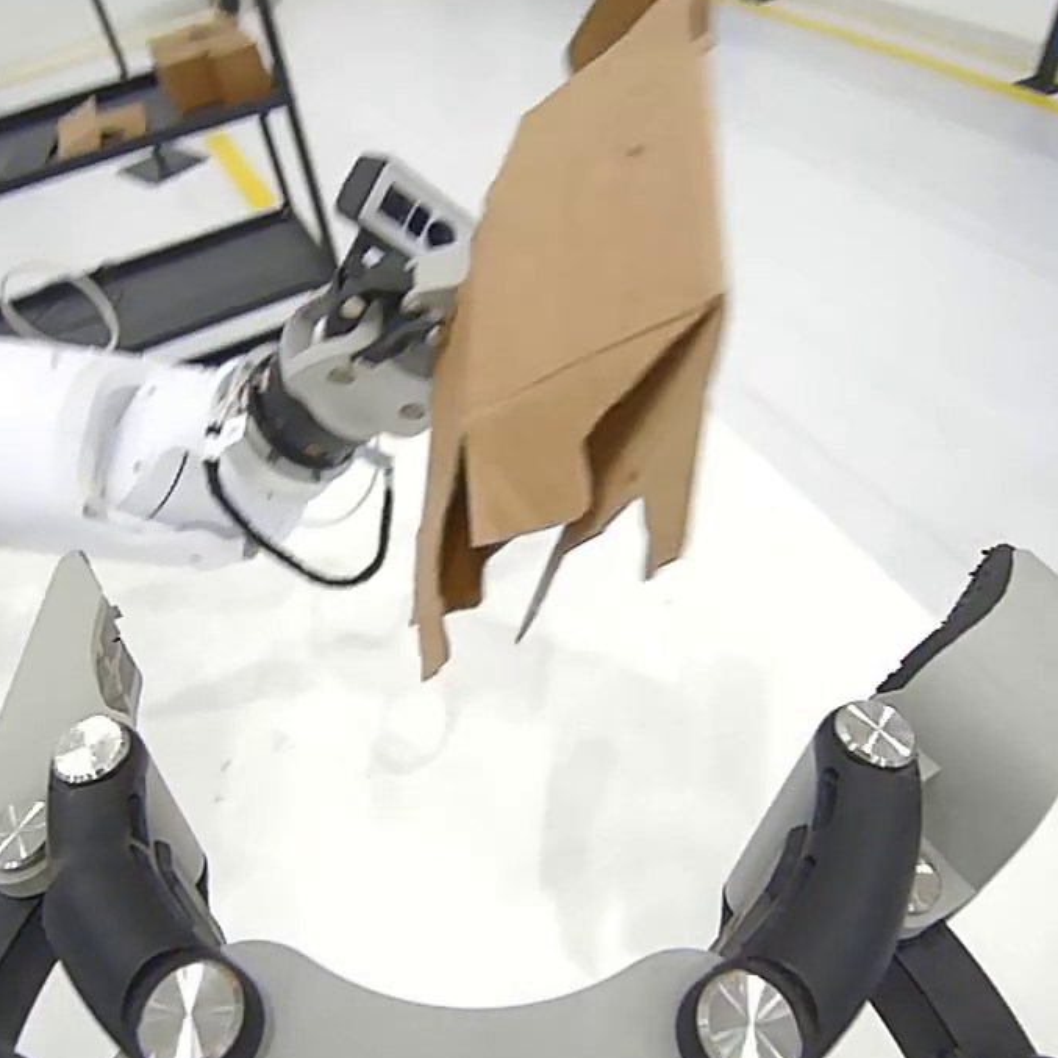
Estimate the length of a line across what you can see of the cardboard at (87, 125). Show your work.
Physical span ≈ 14.3 cm
Edges: (57, 135), (144, 109)
Span in pixels = sqrt((144 - 57)^2 + (135 - 109)^2) = 91 px
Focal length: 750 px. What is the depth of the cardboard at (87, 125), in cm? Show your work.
Distance from the camera = focal length * physical span / span in pixels = 750 * 14.3 / 91 = 117.9 cm
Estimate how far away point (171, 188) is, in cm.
236.1
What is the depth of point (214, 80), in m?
1.23
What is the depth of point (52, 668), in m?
0.10
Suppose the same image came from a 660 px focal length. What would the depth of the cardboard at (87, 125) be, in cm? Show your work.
Distance from the camera = focal length * physical span / span in pixels = 660 * 14.3 / 91 = 103.7 cm
